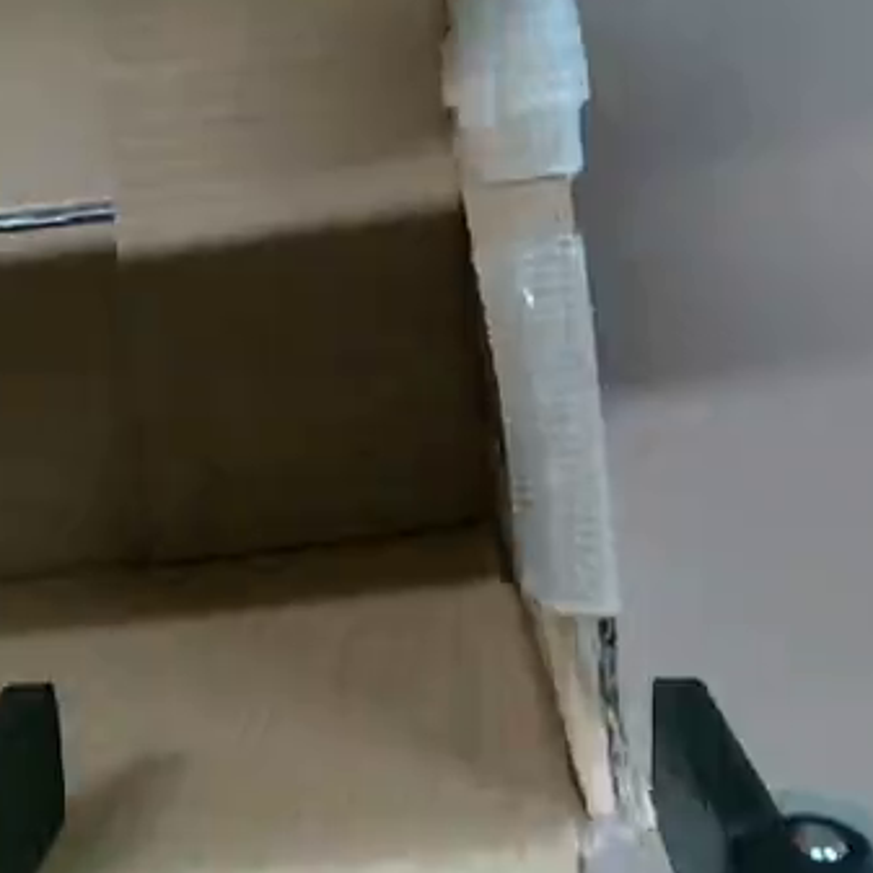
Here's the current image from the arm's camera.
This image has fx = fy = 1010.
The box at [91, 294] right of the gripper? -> No.
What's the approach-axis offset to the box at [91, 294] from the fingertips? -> Roughly 16.6 cm.
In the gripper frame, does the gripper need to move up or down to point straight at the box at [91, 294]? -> Up.
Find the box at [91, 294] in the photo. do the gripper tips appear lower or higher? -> Lower.
